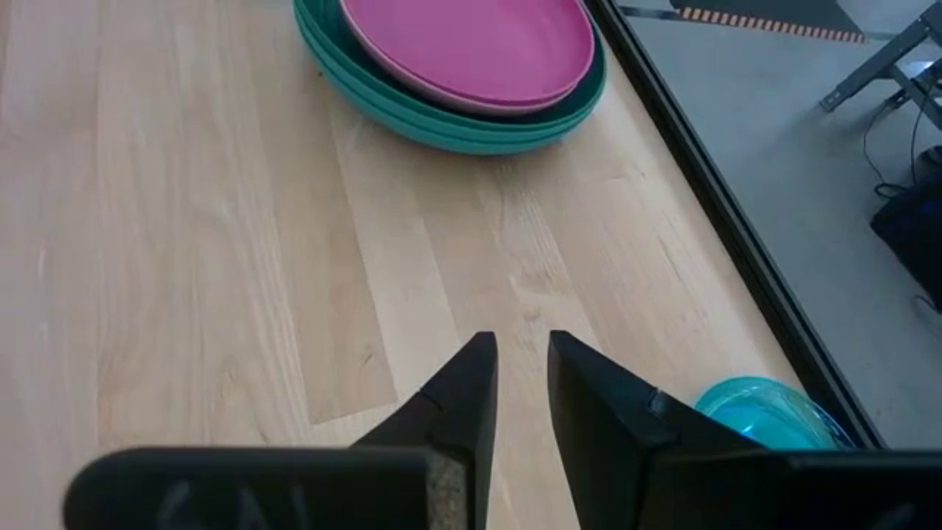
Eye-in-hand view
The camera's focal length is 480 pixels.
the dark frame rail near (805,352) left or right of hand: right
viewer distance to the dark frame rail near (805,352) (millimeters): 361
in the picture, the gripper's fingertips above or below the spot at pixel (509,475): above
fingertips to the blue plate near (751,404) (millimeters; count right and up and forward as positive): (+185, -152, +185)
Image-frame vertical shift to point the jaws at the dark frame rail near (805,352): down
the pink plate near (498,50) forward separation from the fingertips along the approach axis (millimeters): 327
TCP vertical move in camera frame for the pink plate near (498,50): up
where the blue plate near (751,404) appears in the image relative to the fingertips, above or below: below
